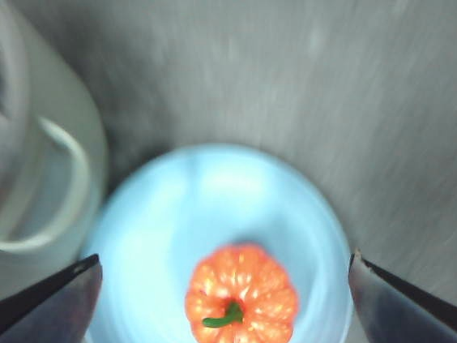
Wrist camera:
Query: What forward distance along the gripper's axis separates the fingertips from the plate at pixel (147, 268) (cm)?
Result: 13.7 centimeters.
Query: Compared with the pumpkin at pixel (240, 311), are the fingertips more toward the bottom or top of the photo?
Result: Top.
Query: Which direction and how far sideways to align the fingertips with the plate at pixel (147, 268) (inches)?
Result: Left by 2.5 inches.
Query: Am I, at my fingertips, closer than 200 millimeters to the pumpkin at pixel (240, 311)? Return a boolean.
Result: True
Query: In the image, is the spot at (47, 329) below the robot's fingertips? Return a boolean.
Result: True.
